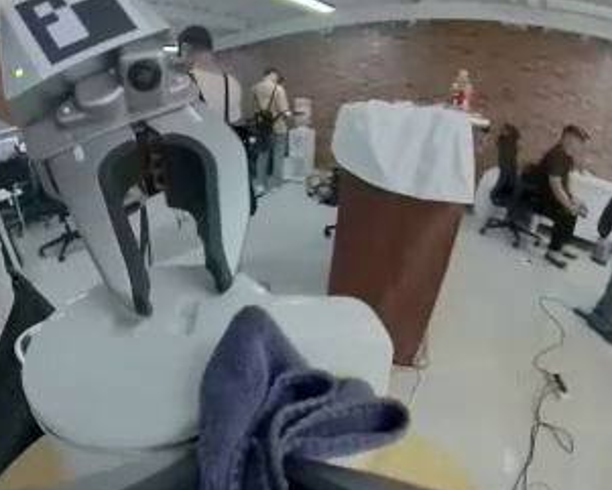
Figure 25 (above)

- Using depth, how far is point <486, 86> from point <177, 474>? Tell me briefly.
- Around 4.509 m, point to point.
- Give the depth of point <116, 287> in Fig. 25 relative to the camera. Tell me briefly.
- Looks like 0.120 m.
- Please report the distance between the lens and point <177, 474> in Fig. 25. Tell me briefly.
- 0.065 m from the camera.
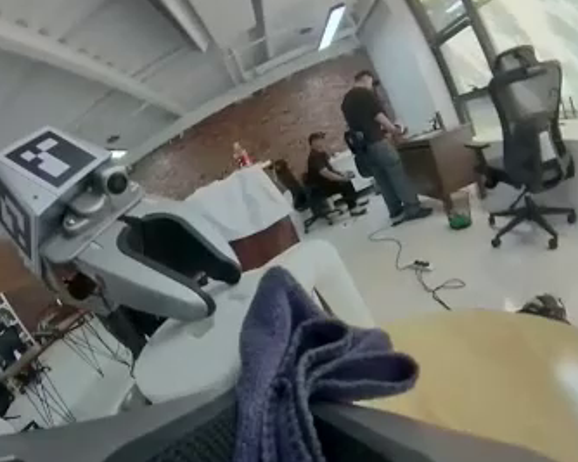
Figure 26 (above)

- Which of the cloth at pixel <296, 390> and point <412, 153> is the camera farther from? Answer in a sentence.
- Point <412, 153> is the more distant one.
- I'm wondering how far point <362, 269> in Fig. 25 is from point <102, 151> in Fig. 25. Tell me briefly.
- ~0.962 m
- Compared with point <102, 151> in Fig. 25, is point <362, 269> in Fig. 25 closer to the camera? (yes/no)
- No.
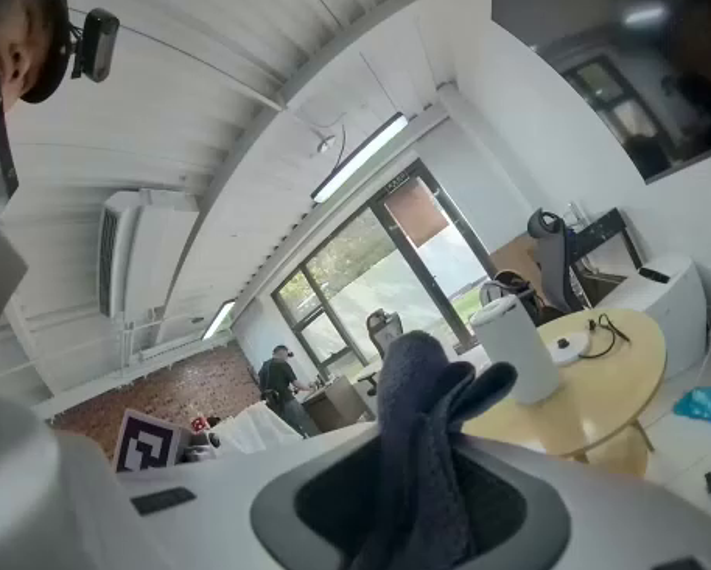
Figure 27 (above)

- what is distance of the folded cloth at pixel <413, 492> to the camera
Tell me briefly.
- Roughly 0.067 m from the viewpoint.
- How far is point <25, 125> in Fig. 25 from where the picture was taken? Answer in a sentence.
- Its depth is about 0.125 m.
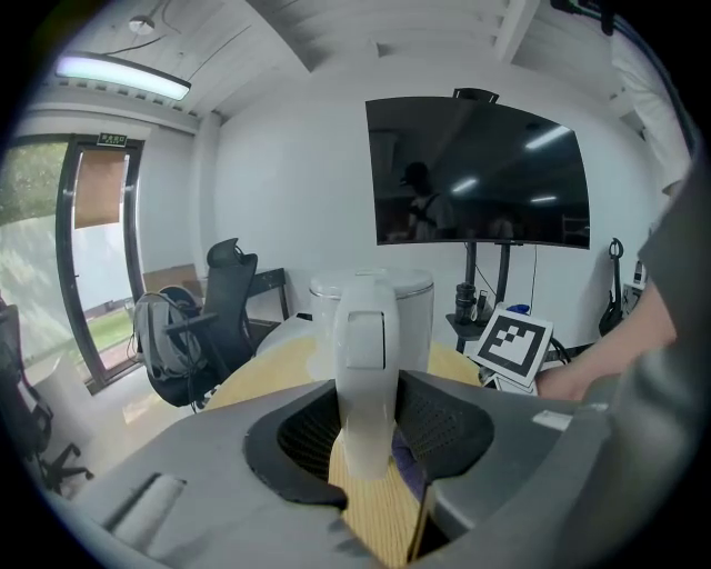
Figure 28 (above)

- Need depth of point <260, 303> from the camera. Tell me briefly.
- Roughly 1.487 m from the viewpoint.
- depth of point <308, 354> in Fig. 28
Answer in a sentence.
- It's roughly 0.420 m from the lens.
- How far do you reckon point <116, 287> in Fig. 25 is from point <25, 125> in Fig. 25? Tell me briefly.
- 0.114 m or so.
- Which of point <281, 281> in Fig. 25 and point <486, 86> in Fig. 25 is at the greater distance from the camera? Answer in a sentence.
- That would be point <486, 86> in Fig. 25.
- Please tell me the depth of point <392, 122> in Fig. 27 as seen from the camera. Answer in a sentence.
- It's roughly 1.822 m from the lens.
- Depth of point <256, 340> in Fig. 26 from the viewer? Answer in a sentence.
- I'd estimate 0.096 m.
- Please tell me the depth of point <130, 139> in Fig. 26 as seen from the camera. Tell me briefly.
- 4.023 m or so.
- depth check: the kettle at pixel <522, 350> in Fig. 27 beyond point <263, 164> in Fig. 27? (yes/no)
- No.
